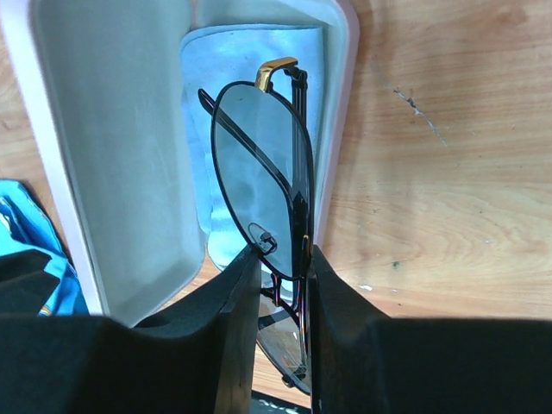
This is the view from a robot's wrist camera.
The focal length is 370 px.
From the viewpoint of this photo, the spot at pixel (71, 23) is 4.7 inches away.
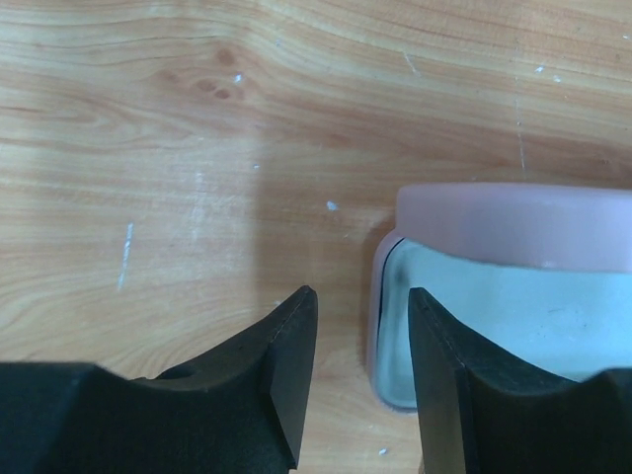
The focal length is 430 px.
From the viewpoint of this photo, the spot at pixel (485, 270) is 6.2 inches away.
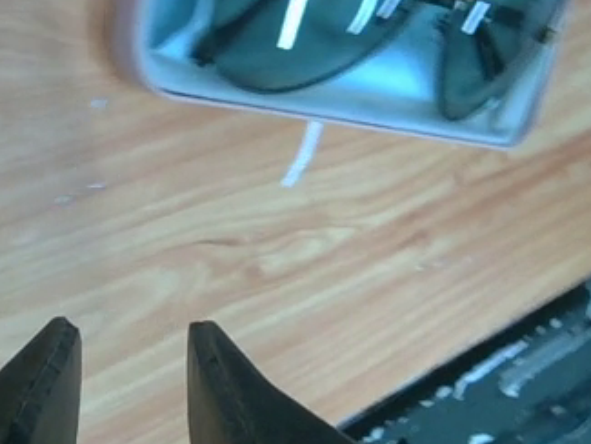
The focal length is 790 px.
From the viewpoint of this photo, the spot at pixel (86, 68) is 7.4 inches away.
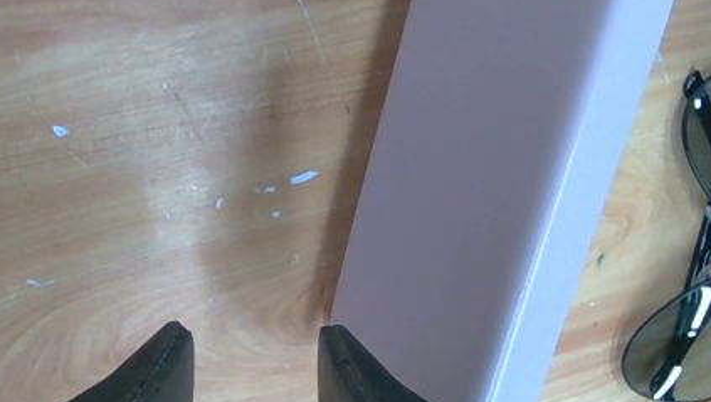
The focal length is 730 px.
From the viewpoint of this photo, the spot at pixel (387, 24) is 8.4 inches away.
